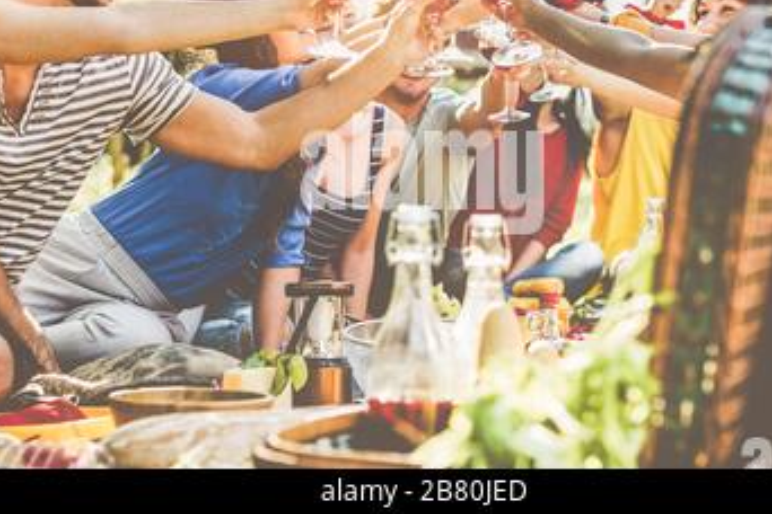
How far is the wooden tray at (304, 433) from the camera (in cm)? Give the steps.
Endpoints: (251, 454), (410, 454)
Actual size ≈ 17.8 cm
Size in the image = 410 - 251 = 159 px
Focal length ≈ 1680 px
Depth = focal length × actual size / size in the image = 1680 × 17.8 / 159 = 188.1 cm
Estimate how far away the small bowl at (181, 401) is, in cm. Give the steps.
Endpoints: (110, 410), (264, 393)
Actual size ≈ 22.4 cm
Size in the image = √((264 - 110)² + (410 - 393)²) = 155 px
Depth = focal length × actual size / size in the image = 1680 × 22.4 / 155 = 242.8 cm
